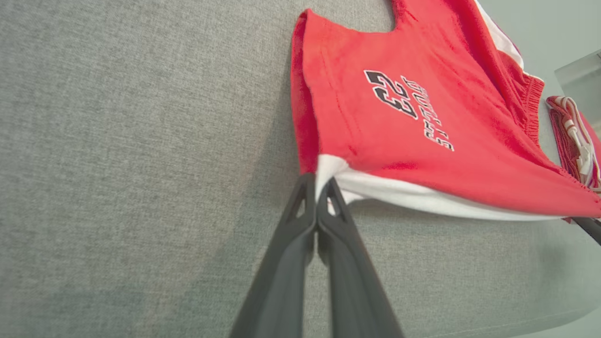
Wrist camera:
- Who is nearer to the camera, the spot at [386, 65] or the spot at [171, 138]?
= spot at [171, 138]
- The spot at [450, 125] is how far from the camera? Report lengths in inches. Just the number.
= 8.2
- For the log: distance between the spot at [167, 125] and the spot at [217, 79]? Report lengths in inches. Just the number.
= 1.5
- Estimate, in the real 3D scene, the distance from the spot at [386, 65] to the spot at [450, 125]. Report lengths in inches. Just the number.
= 2.6
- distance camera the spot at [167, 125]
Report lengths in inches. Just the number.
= 5.5
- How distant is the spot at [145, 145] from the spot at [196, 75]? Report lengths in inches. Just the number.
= 1.8
